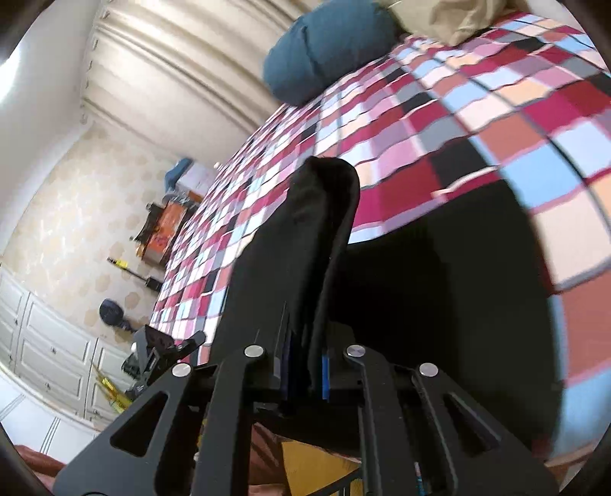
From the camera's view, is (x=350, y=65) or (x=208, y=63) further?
(x=208, y=63)

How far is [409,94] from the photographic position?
0.326 metres

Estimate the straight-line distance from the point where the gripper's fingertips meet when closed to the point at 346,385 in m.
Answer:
0.069

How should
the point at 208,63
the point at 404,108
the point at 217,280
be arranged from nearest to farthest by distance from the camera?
the point at 404,108, the point at 217,280, the point at 208,63

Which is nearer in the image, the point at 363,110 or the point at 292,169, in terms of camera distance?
the point at 363,110

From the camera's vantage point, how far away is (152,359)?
243mm

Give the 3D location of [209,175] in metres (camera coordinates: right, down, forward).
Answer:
(-0.942, -0.699, 2.094)

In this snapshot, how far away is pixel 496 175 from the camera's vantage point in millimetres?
152

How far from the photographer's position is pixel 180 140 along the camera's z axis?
5.908 ft

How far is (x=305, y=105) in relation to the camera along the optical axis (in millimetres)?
786

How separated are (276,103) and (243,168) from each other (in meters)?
0.840

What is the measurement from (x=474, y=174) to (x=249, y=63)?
1.704 m

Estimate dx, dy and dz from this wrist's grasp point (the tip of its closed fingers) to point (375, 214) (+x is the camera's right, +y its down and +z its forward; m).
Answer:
(0.076, -0.073, 0.126)

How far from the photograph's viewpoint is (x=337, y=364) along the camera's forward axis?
7.1 centimetres

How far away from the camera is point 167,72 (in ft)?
3.824

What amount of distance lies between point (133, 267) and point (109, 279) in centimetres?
29.7

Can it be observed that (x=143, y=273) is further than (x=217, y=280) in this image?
Yes

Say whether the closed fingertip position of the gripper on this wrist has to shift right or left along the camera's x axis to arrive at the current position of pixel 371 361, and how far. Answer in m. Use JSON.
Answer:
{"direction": "right", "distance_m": 0.020}

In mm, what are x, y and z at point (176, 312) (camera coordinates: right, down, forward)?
(-425, 217, 670)

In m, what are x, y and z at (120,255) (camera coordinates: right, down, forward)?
(-1.774, 0.080, 1.733)

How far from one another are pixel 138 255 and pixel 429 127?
2.394 m

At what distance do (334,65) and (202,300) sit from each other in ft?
2.659

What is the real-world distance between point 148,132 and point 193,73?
0.870 m

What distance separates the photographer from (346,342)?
8.2cm

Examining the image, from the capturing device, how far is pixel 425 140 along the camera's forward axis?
24.6cm

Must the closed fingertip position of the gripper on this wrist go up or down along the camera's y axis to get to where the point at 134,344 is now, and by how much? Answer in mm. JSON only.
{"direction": "down", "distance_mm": 116}

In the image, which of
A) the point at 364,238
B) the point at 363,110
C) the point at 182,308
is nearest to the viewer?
the point at 364,238
